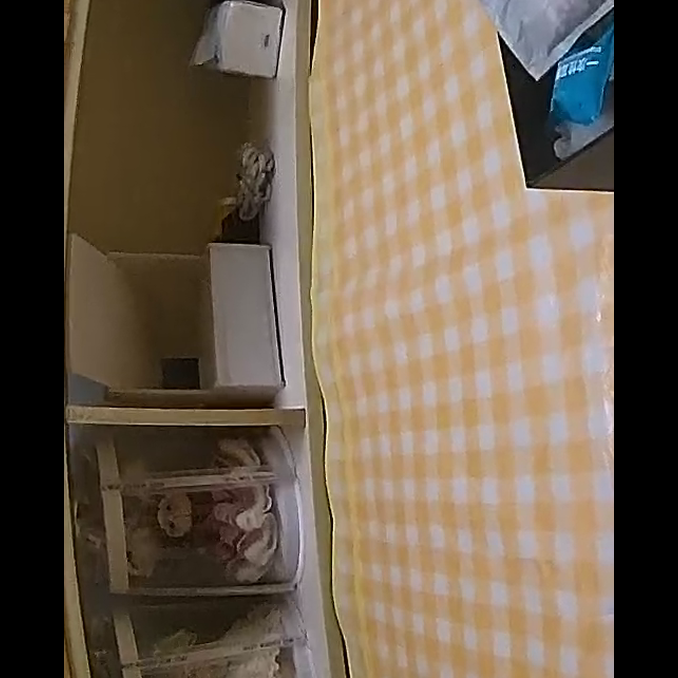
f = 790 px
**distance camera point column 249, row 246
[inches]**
37.2 in

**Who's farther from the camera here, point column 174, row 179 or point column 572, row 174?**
point column 174, row 179

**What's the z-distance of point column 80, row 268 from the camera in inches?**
33.9 in

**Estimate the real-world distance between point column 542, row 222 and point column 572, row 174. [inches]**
4.2 in

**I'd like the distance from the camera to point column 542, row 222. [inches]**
20.1 in

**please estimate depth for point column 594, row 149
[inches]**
14.8 in

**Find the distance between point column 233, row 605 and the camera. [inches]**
35.7 in

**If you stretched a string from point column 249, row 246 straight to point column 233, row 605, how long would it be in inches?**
17.1 in

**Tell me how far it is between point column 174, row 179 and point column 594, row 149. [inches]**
30.8 in

